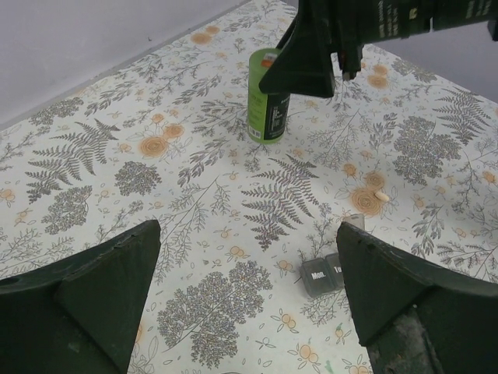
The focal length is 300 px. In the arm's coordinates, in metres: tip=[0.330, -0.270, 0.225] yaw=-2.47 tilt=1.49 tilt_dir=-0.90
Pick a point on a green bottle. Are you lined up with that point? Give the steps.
Green bottle: at (267, 109)
Where the gripper would land if lowered straight down: (234, 324)
Gap right in the image ≈ 0.026 m
Gap up in the image ≈ 0.204 m
Image right, in the arm's axes = (cos(yaw), sin(yaw)) = (cos(-2.47), sin(-2.47)) = (-0.783, -0.622)
Image up, in the arm's axes = (-sin(yaw), cos(yaw)) = (0.622, -0.783)
Move = gap right × image right + gap up × image up = 0.026 × (-0.783, -0.622) + 0.204 × (0.622, -0.783) = (0.107, -0.176) m
Target = tip + move = (0.330, -0.270) + (0.107, -0.176) = (0.437, -0.446) m
Length of the move = √(0.107² + (-0.176)²) = 0.206 m
Lined up (within 0.02 m)? 0.206 ≥ 0.02, so no
